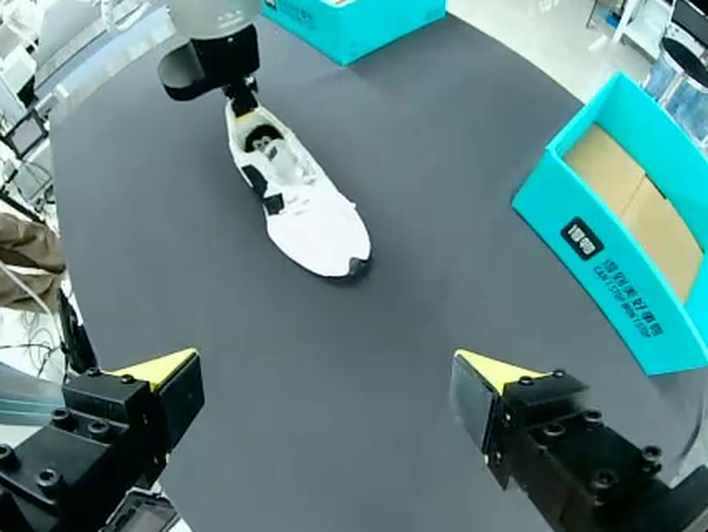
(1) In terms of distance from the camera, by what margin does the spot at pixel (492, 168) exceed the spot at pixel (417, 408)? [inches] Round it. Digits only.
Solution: 4
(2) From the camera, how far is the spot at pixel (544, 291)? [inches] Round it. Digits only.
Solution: 17
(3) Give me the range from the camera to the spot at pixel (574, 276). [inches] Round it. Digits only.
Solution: 17
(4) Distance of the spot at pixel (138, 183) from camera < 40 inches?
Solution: Yes
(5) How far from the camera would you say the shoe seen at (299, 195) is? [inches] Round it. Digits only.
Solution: 18
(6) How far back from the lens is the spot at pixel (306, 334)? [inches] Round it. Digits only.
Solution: 17
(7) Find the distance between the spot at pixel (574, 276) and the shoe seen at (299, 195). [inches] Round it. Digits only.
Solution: 16
